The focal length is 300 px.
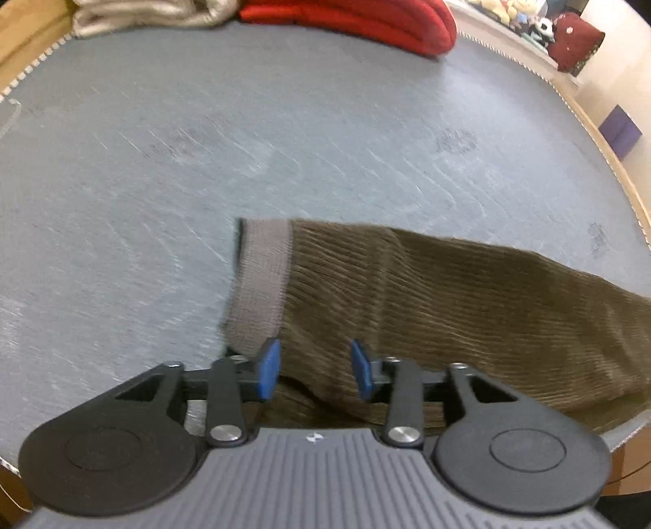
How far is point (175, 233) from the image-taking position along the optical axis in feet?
0.862

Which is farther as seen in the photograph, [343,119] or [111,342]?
[343,119]

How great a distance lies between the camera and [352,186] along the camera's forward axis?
33.6cm

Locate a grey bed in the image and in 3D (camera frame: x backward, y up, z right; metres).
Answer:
(284, 142), at (-0.344, 0.158, -0.041)

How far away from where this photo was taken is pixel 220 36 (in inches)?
18.69

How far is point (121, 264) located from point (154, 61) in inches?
17.13

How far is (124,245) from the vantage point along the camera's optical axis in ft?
0.809

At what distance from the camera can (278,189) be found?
0.309m

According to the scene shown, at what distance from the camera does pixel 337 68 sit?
468 mm

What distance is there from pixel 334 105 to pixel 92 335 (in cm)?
42.4

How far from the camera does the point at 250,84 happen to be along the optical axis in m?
0.395

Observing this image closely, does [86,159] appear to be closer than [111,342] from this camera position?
No

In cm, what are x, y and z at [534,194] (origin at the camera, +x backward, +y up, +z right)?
(-43.3, 14.1, 39.2)

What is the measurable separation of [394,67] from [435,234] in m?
0.432

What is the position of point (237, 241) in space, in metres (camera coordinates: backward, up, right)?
(-0.272, 0.028, -0.074)

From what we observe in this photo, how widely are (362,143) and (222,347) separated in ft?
1.002

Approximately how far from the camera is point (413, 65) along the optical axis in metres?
0.551

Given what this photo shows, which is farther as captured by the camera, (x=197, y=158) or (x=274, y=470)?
(x=197, y=158)
